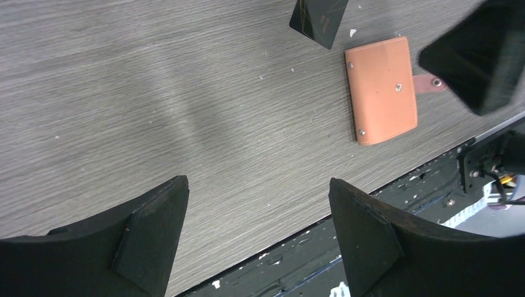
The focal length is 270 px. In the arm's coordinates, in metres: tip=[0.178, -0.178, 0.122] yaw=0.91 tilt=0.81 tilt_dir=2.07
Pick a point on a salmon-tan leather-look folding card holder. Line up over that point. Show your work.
Salmon-tan leather-look folding card holder: pixel (385, 86)
Spot straight below the gripper: (212, 152)
Gap right in the image ≈ 0.183 m
Gap up in the image ≈ 0.065 m
Image right, in the arm's axes = (cos(yaw), sin(yaw)) = (cos(0.91), sin(0.91)) = (0.614, 0.790)
Image up, in the arm's axes = (-sin(yaw), cos(yaw)) = (-0.790, 0.614)
Move = gap right × image right + gap up × image up = 0.183 × (0.614, 0.790) + 0.065 × (-0.790, 0.614) = (0.061, 0.184) m
Target = tip + move = (0.178, -0.178) + (0.061, 0.184) = (0.239, 0.006) m
Length of the move = √(0.061² + 0.184²) = 0.194 m
Lined up before the move (within 0.02 m)? 0.194 ≥ 0.02, so no
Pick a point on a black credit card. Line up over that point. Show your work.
Black credit card: pixel (317, 13)
Spot straight below the gripper: (212, 152)
Gap right in the image ≈ 0.107 m
Gap up in the image ≈ 0.134 m
Image right, in the arm's axes = (cos(yaw), sin(yaw)) = (cos(0.91), sin(0.91)) = (0.614, 0.790)
Image up, in the arm's axes = (-sin(yaw), cos(yaw)) = (-0.790, 0.614)
Move = gap right × image right + gap up × image up = 0.107 × (0.614, 0.790) + 0.134 × (-0.790, 0.614) = (-0.040, 0.167) m
Target = tip + move = (0.178, -0.178) + (-0.040, 0.167) = (0.138, -0.011) m
Length of the move = √((-0.040)² + 0.167²) = 0.172 m
Lined up before the move (within 0.02 m)? 0.172 ≥ 0.02, so no
